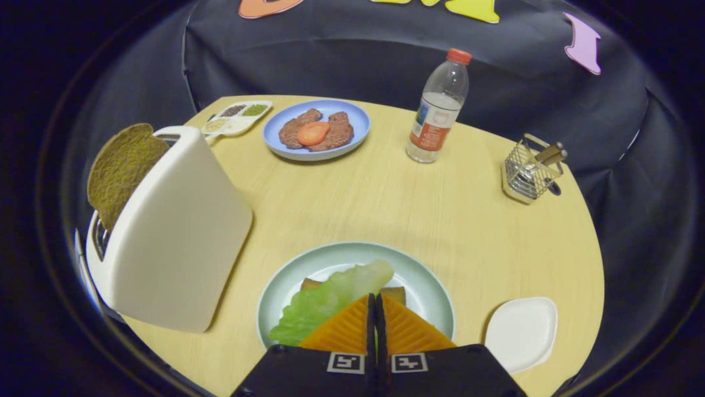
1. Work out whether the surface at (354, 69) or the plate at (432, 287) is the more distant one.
surface at (354, 69)
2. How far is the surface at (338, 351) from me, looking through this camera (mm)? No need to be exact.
69
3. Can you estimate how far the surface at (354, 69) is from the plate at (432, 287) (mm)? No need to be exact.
627
